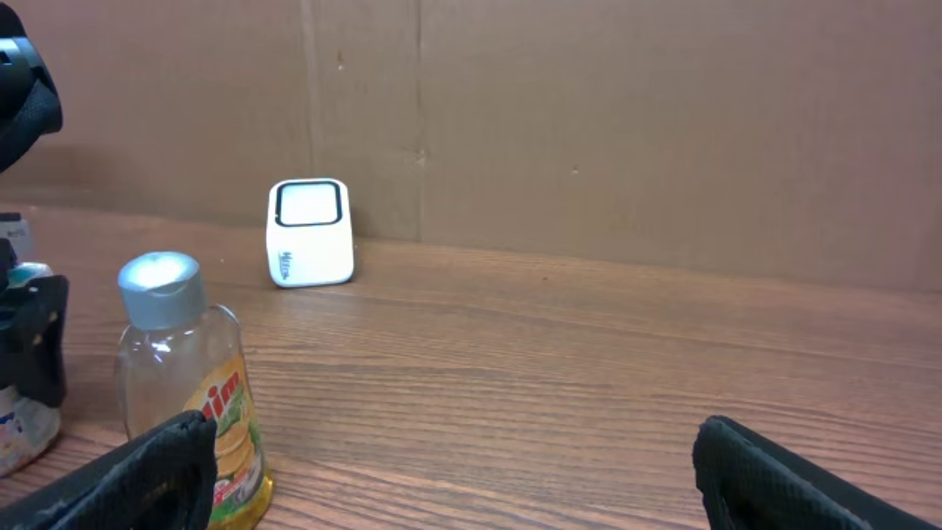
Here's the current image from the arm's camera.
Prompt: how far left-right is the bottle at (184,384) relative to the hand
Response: The lateral move that lines the hand up with the bottle at (184,384) is 13 cm to the left.

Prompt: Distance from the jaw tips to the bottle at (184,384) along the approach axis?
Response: Counting only the direction the gripper points, the bottle at (184,384) is ahead of the jaw tips by 10 cm.

